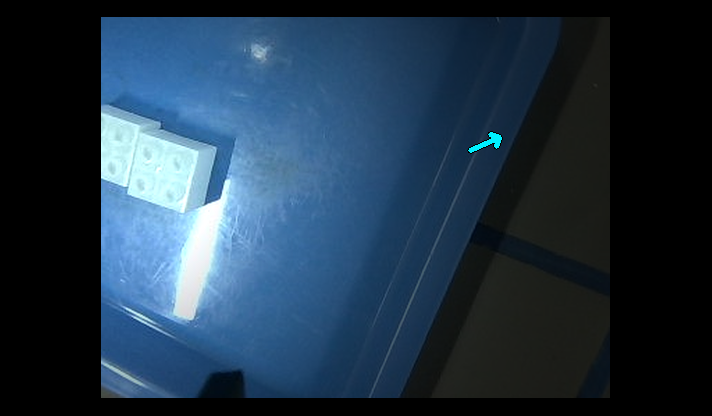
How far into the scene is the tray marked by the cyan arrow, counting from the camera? The tray marked by the cyan arrow appears at a camera distance of 10.4in.
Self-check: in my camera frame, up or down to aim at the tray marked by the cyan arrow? In the wrist camera image, pointing straight at the tray marked by the cyan arrow requires the gripper to move up.
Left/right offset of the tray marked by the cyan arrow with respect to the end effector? I need to move sideways to line up with the tray marked by the cyan arrow, and the move is 1.3in to the right.
